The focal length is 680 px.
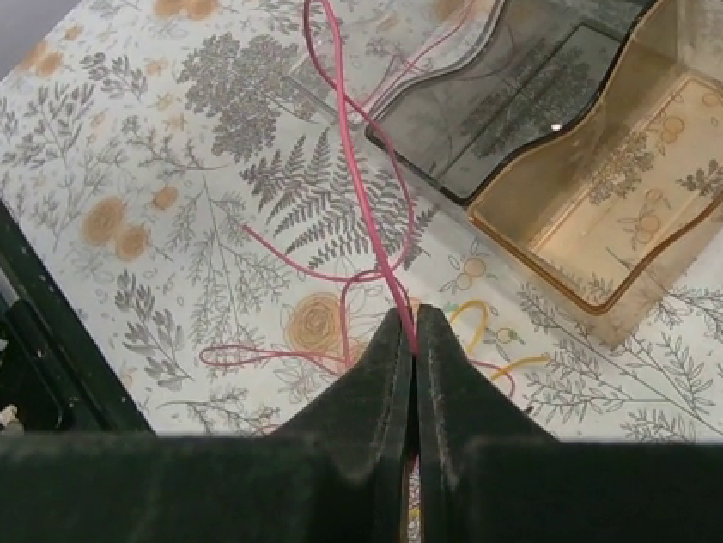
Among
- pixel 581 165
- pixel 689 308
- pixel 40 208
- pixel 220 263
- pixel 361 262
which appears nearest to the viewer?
pixel 689 308

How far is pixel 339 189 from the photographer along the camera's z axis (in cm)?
43.1

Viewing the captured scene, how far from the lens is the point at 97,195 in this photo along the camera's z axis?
0.534m

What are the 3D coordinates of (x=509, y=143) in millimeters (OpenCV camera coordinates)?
(87, -75, 387)

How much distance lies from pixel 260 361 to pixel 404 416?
12.87 inches

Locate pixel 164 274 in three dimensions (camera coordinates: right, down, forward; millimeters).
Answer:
(-132, 1, 469)

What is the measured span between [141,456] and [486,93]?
1.308 feet

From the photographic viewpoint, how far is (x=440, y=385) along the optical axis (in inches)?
3.83

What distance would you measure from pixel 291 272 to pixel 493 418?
0.342 m

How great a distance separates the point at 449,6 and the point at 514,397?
272 millimetres

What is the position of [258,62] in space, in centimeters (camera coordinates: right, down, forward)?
(-7.8, -15.9, 51.4)

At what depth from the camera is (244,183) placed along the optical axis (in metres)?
0.469

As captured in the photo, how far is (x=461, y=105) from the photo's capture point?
39.6 centimetres

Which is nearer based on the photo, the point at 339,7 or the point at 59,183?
the point at 339,7

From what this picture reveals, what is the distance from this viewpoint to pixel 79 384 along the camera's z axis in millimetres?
470

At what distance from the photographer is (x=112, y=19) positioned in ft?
2.056

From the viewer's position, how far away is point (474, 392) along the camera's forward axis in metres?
0.095

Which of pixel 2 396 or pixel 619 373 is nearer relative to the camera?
pixel 619 373

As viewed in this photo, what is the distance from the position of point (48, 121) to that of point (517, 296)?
457 millimetres

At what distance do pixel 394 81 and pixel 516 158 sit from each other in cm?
16.5

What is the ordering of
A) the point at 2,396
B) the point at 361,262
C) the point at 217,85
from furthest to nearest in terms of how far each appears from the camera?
the point at 217,85 > the point at 2,396 > the point at 361,262

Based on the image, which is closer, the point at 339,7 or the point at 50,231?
the point at 339,7

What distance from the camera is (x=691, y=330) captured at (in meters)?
0.305
